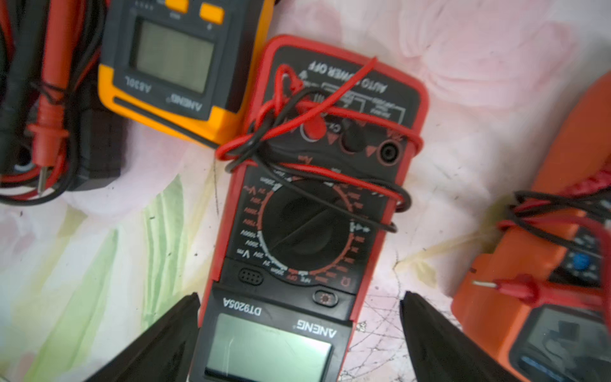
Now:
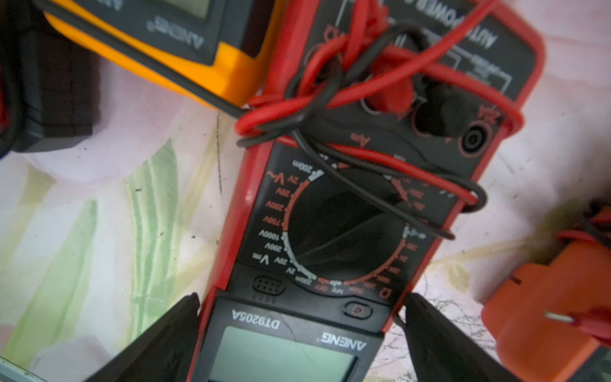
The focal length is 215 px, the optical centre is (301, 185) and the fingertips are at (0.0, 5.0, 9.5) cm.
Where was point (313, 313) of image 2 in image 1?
[288, 301]
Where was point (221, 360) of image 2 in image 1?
[216, 348]
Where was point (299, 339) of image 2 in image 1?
[278, 325]
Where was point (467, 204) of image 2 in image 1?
[397, 202]
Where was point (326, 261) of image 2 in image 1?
[291, 253]
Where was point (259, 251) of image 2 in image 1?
[241, 247]
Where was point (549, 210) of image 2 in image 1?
[487, 207]
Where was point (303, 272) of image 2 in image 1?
[276, 264]
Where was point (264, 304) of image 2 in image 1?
[248, 293]
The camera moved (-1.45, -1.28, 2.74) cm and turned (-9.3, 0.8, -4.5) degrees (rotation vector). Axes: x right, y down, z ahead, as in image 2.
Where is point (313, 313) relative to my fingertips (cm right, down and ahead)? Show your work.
In image 1: (288, 301)
Lens distortion: small
With the camera's turn undone = (288, 301) rotated by (9.3, -0.8, 4.5) degrees = (279, 258)
Disparity in y = 258 − 313 = -55 px
Pixels from centre = 258 − 185 = 73 px
Depth = (focal length × move down − pixels from centre × move ahead) ÷ disparity = (215 × (-1.28) − 73 × 2.74) ÷ (-55) = (-275.2 − 200.02) ÷ (-55) = -475.22 ÷ (-55) = 8.6 cm
Right of the camera ≈ 0.5 cm
Down from the camera ≈ 4.8 cm
From the fingertips = (right, down, depth) − fingertips = (0.5, 4.8, 8.6) − (0.0, 5.0, 9.5) = (0.5, -0.2, -0.9) cm
Would closing now pinch that exact spot? yes
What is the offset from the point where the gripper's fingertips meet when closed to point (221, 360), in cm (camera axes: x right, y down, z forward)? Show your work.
In image 1: (216, 348)
Lens distortion: small
With the camera's turn undone = (216, 348) rotated by (9.3, -0.8, 4.5) degrees = (211, 293)
Disparity in y = 293 − 360 = -67 px
Pixels from centre = 293 − 185 = 108 px
Depth = (focal length × move down − pixels from centre × move ahead) ÷ disparity = (215 × (-1.28) − 108 × 2.74) ÷ (-67) = (-275.2 − 295.92) ÷ (-67) = -571.12 ÷ (-67) = 8.5 cm
Right of the camera ≈ -3.2 cm
Down from the camera ≈ 6.5 cm
From the fingertips = (right, down, depth) − fingertips = (-3.2, 6.5, 8.5) − (0.0, 5.0, 9.5) = (-3.2, 1.5, -1.0) cm
Would closing now pinch that exact spot? maybe
